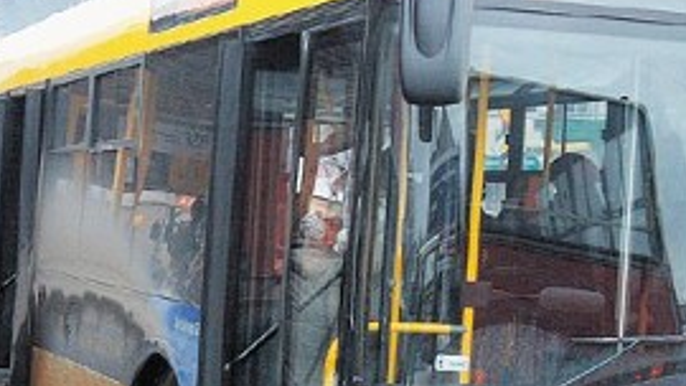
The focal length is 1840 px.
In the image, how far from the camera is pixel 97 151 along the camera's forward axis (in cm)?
1015

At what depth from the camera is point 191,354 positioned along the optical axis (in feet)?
26.7

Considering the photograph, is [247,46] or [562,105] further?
[247,46]

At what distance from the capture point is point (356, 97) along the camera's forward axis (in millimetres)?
6511

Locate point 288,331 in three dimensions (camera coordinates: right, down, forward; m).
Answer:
(-0.21, 0.54, 7.19)

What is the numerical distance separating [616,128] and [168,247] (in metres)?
3.04

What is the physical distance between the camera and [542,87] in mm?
6151

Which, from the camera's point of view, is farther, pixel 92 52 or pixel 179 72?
pixel 92 52

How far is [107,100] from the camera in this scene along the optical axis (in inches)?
394

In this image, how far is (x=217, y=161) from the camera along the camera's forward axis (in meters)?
7.83

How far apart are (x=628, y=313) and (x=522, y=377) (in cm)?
42

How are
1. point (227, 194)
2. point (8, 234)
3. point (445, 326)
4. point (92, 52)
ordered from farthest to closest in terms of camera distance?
point (8, 234) → point (92, 52) → point (227, 194) → point (445, 326)

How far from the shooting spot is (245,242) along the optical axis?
766 cm

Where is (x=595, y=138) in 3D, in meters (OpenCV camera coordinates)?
(0.84, -0.18, 6.17)

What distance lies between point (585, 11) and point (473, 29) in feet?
1.31

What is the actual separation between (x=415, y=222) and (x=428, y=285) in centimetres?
21

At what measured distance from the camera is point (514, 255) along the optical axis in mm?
6099

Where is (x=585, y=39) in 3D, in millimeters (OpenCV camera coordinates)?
(811, -513, 6206)

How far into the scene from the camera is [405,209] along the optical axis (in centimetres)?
610

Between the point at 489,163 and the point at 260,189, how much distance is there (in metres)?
1.78

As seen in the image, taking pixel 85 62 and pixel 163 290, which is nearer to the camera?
pixel 163 290

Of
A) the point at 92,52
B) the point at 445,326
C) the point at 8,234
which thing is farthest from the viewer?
the point at 8,234

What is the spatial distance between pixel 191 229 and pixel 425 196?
94.2 inches
